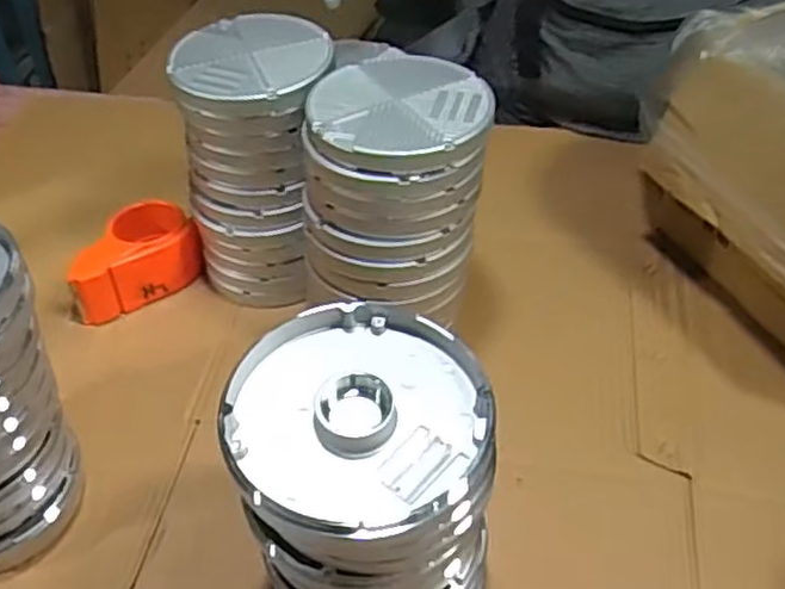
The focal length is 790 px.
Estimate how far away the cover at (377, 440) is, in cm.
42.0
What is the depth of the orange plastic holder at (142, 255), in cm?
80.0
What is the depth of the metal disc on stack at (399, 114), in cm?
60.1
